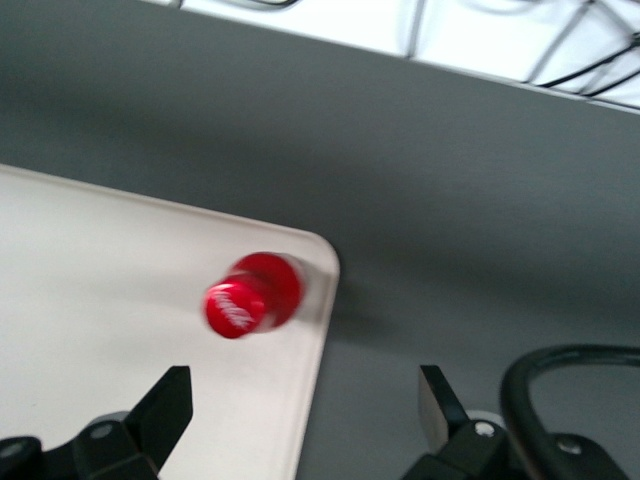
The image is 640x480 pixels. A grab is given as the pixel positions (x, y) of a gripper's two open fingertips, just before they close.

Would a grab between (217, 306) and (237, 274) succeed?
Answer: No

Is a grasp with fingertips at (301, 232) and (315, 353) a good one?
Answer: No

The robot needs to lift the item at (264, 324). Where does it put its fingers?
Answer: [[201, 274], [300, 316]]

